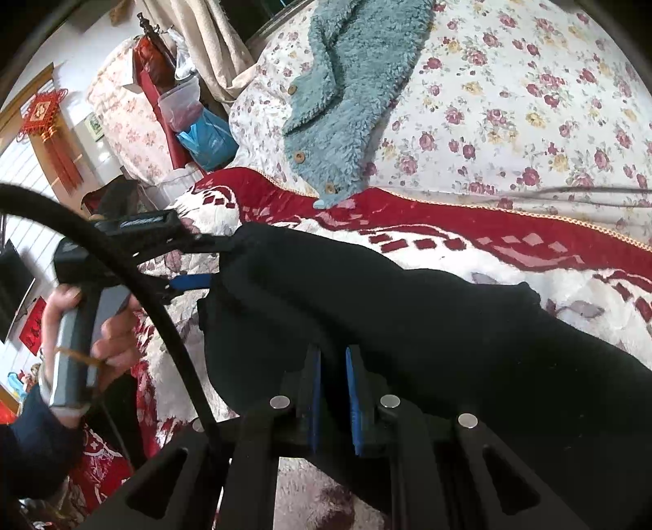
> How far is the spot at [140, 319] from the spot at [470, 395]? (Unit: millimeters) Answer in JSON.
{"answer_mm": 578}
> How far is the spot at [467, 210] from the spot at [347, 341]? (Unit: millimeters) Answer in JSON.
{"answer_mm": 270}
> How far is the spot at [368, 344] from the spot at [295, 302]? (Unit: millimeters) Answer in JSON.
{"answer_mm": 49}
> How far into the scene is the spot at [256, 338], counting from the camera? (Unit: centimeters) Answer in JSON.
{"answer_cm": 14.4}
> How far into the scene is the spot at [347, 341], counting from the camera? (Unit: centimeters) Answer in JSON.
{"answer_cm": 12.0}
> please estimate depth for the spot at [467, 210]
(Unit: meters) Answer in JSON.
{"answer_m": 0.283}
